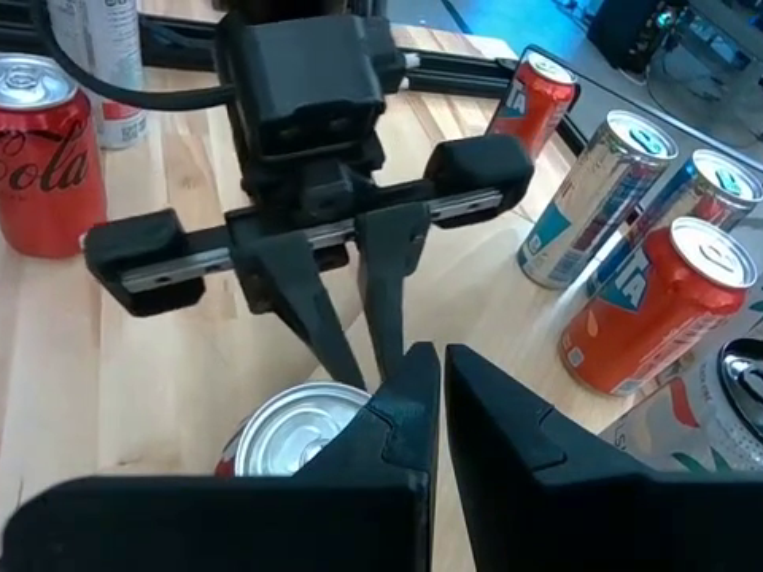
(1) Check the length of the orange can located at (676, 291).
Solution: Approximately 5.1 in.
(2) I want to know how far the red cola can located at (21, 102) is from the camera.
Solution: Approximately 11.0 in.
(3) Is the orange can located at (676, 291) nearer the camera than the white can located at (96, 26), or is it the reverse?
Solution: The orange can.
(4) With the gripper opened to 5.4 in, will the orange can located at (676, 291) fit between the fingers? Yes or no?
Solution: Yes.
